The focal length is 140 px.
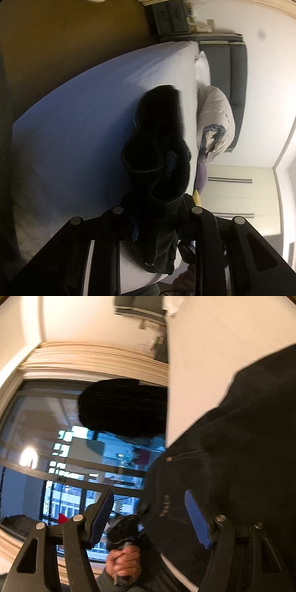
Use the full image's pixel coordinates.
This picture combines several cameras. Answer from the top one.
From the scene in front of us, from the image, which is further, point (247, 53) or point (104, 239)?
point (247, 53)

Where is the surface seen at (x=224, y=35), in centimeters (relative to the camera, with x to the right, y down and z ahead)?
(127.1, -194.6, 157.3)

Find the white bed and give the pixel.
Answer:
[76,127]

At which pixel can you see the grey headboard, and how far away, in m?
[237,74], 1.893 m

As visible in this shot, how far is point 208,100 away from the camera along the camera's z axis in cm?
154.7

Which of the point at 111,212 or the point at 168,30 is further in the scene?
the point at 168,30

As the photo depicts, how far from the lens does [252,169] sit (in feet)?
10.334

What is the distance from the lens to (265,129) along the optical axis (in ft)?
7.605

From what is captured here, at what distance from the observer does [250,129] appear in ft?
8.138

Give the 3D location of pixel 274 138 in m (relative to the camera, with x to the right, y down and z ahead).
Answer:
(2.962, -0.245, 2.339)

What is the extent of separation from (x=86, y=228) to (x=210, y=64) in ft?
8.711

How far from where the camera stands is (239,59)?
1693 millimetres

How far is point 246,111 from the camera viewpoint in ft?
7.472

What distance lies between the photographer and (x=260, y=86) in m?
1.833

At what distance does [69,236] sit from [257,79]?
9.741 feet

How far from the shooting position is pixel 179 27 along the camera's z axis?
143.7 cm

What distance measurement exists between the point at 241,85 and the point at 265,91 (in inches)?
22.55

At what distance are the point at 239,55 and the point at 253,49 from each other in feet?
1.141
